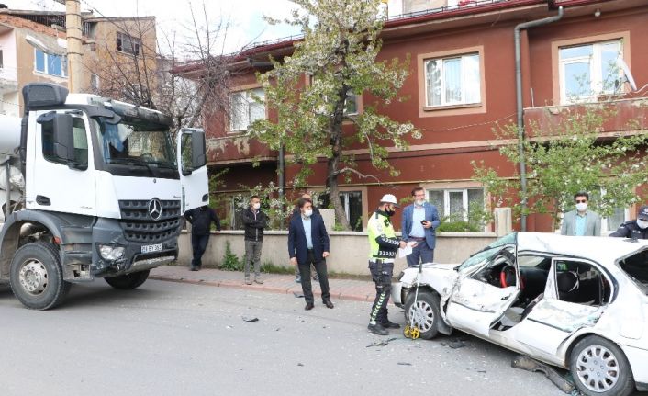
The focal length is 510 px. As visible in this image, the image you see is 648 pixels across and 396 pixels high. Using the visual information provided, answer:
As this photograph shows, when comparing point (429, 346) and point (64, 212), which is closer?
point (429, 346)

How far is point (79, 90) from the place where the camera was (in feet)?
37.0

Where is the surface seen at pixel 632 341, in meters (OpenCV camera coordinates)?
(2.61, 1.21, 4.28)

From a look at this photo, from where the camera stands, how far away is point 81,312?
26.2 ft

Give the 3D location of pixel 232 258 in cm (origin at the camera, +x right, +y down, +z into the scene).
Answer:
(-219, 145, 1216)

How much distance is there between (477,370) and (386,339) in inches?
55.1

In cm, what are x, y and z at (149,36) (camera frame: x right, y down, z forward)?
(-514, -475, 1490)

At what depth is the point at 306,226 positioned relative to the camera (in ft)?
27.6

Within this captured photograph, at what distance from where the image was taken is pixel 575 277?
5211 millimetres

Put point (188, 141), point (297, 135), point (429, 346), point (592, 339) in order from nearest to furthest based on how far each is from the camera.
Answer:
point (592, 339) < point (429, 346) < point (188, 141) < point (297, 135)

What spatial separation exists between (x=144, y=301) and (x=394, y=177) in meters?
7.30

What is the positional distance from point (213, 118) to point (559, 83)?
9488 mm

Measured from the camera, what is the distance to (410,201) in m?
12.8

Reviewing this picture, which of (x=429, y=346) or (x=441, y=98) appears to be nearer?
(x=429, y=346)

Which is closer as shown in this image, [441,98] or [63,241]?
[63,241]

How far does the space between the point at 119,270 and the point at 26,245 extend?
1788 millimetres

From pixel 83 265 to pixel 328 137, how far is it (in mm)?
6594

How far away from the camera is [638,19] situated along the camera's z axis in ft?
39.0

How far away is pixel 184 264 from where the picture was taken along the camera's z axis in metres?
12.9

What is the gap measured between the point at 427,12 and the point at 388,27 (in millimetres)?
1212

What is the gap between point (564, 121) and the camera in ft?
35.9

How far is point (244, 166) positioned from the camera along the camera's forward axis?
1634 centimetres

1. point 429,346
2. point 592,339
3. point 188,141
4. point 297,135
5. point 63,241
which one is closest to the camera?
point 592,339
